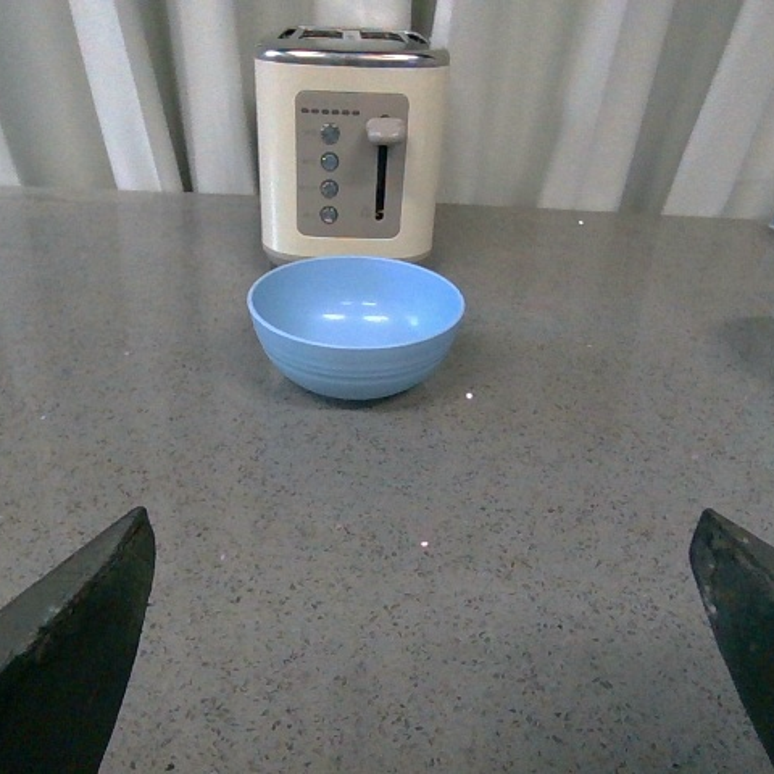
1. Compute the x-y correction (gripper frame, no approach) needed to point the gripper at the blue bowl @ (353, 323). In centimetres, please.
Aligning the claw with the blue bowl @ (353, 323) in the gripper's own frame takes 1.0 centimetres to the left and 11.8 centimetres down.
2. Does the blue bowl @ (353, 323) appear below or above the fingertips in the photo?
In the photo, the blue bowl @ (353, 323) is above the fingertips.
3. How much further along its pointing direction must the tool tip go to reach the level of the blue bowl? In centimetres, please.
The approach-axis offset between the TCP and the blue bowl is 35.4 centimetres.
